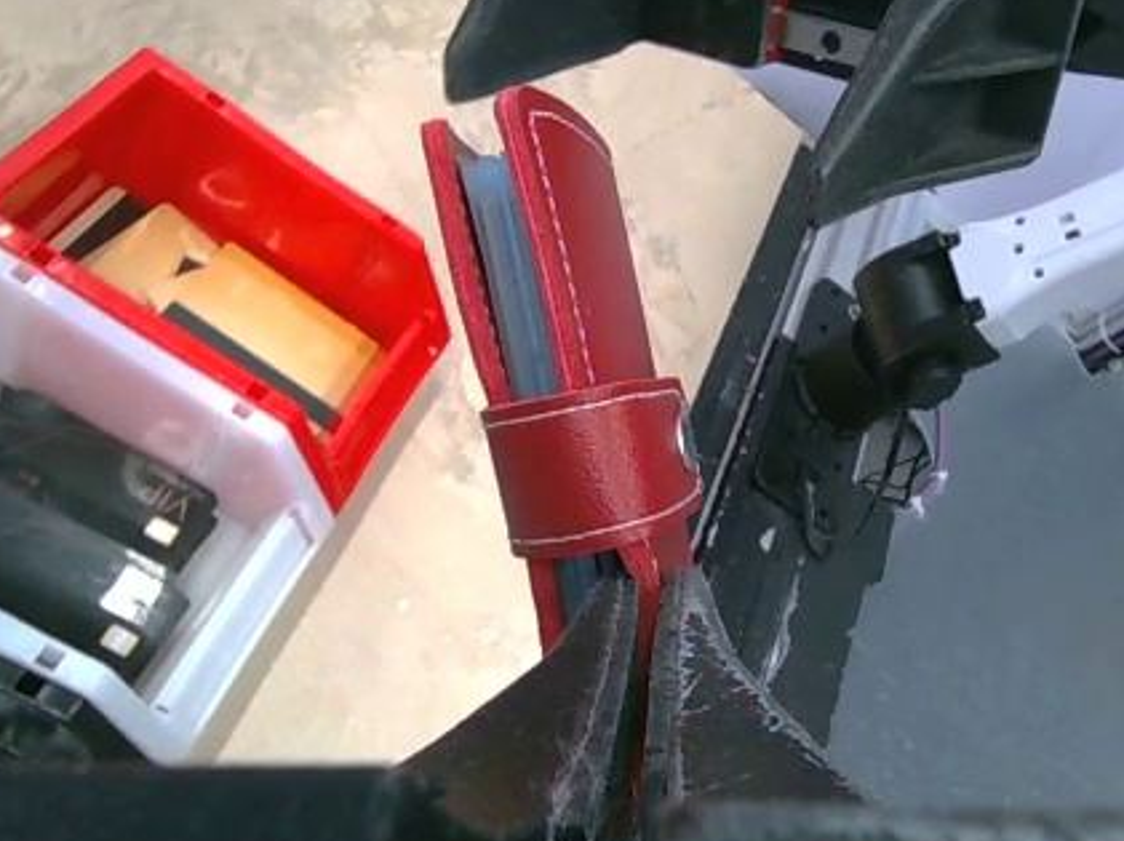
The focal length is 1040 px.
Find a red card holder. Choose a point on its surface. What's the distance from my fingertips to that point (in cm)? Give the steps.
Where the fingertips would meet: at (658, 595), depth ≈ 14.8 cm
Red card holder: at (599, 476), depth ≈ 13.4 cm
Ahead = object depth - fingertip depth = 13.4 - 14.8 = -1.4 cm
Right of the fingertips ≈ -0.7 cm
Down from the fingertips ≈ -1.8 cm
Straight-line distance = √(ahead² + right² + down²) = √((-1.4)² + (-0.7)² + (-1.8)²) = 2.4 cm
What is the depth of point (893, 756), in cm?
61.6
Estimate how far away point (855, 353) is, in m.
0.66
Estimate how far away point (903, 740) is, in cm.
62.8
